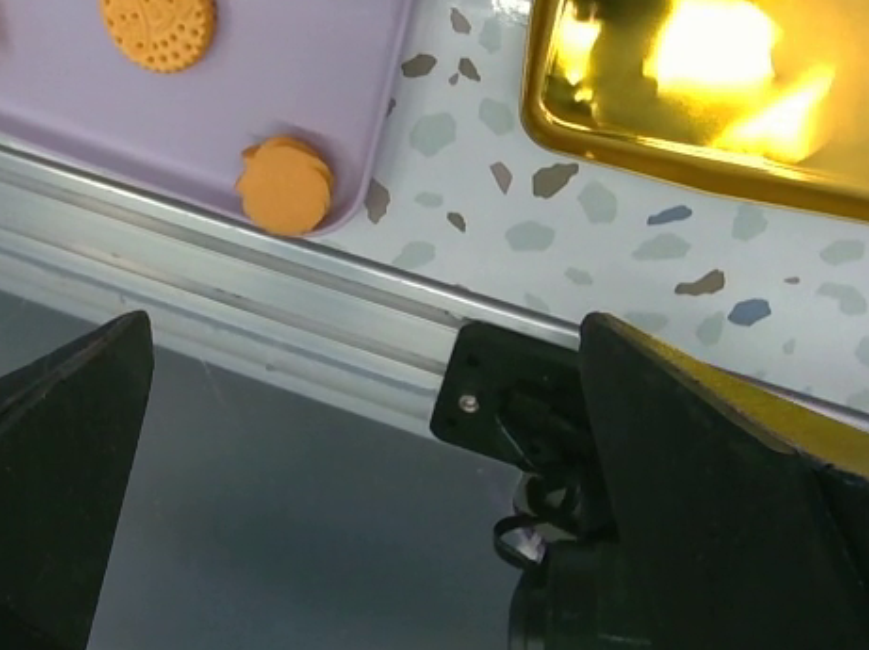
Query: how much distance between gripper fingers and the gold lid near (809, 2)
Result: I estimate 7.4 inches.
